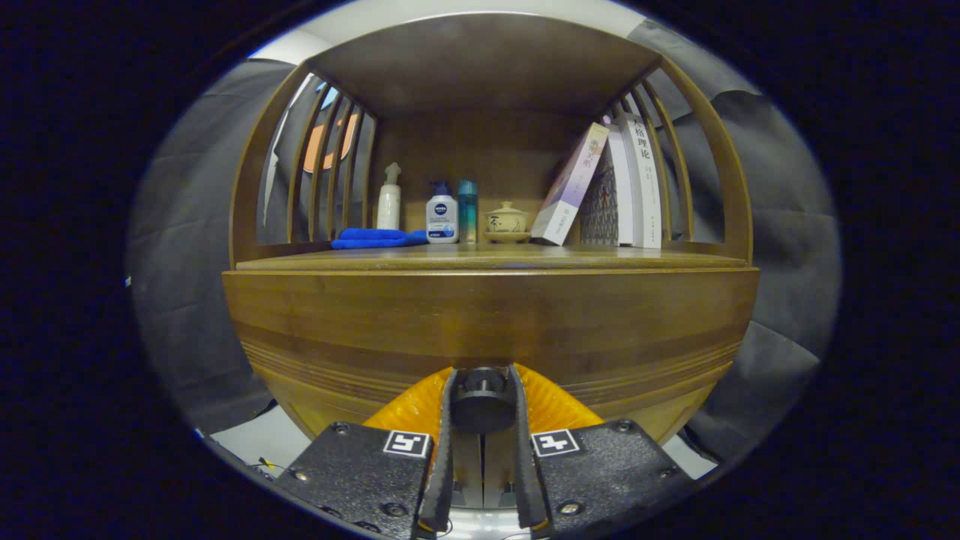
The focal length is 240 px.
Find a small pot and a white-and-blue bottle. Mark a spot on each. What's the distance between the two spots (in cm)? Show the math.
Small pot: pixel (505, 218), depth ~ 39.4 cm
White-and-blue bottle: pixel (441, 205), depth ~ 42.5 cm
Difference in the image plane ~ 12.1 cm
Depth difference = 42.5 - 39.4 = 3.1 cm
Distance = sqrt(difference in the image plane**2 + depth difference**2) = sqrt(12.1**2 + 3.1**2) = 12.5 cm
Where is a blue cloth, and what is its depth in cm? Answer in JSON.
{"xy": [351, 233], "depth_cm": 34.4}
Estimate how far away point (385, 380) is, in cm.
13.6
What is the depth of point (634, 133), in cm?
27.0
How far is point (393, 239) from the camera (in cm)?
34.1
